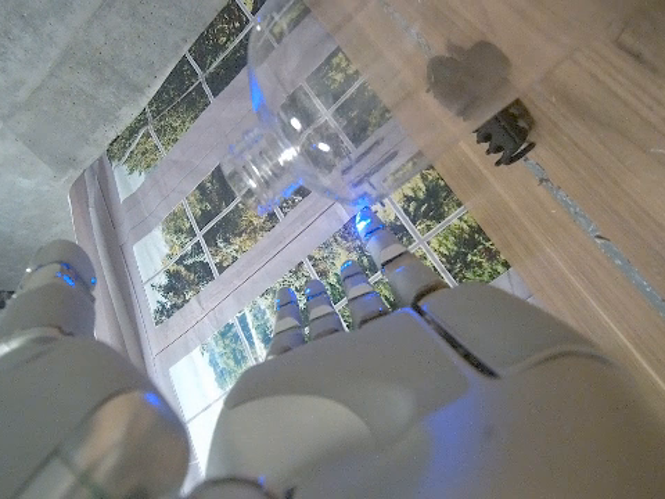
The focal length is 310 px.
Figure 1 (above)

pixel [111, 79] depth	85.0 cm
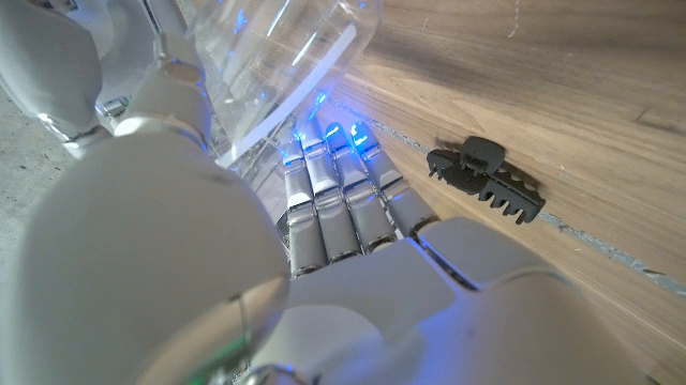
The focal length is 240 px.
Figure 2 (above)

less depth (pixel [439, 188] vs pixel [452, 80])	Pixel [452, 80]
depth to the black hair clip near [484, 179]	20.8 cm
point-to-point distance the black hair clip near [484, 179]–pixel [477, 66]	8.8 cm
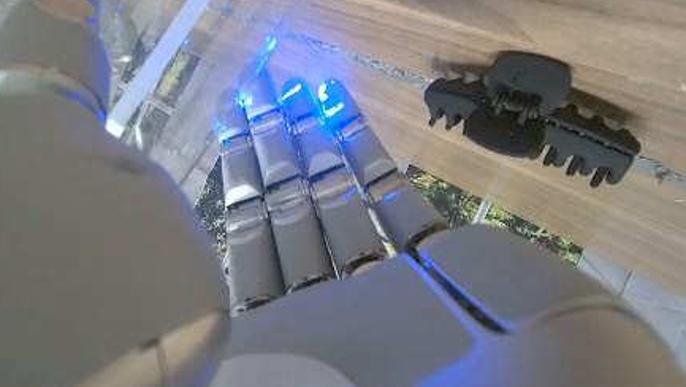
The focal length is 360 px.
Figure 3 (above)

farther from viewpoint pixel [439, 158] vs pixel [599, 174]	Pixel [439, 158]
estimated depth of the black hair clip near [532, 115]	18.7 cm
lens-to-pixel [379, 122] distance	42.7 cm
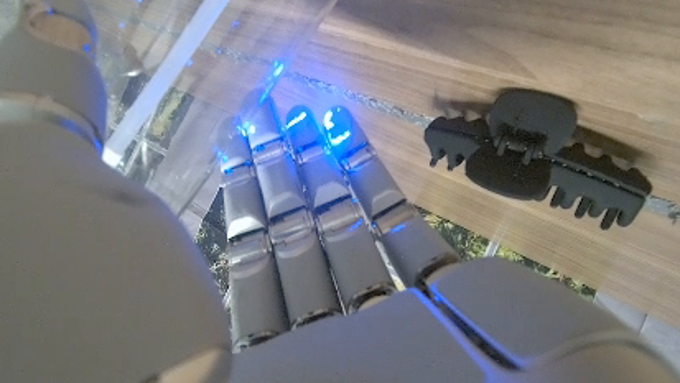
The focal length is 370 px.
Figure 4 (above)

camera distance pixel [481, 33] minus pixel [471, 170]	-2.6 cm
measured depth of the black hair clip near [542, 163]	18.4 cm
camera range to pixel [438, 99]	23.7 cm
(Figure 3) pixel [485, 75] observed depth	22.4 cm
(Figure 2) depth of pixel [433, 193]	40.2 cm
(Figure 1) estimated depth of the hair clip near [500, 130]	24.2 cm
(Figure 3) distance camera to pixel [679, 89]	16.3 cm
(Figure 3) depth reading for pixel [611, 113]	19.8 cm
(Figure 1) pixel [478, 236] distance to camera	52.7 cm
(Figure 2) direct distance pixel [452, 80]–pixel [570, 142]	8.6 cm
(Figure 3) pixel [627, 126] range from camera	20.0 cm
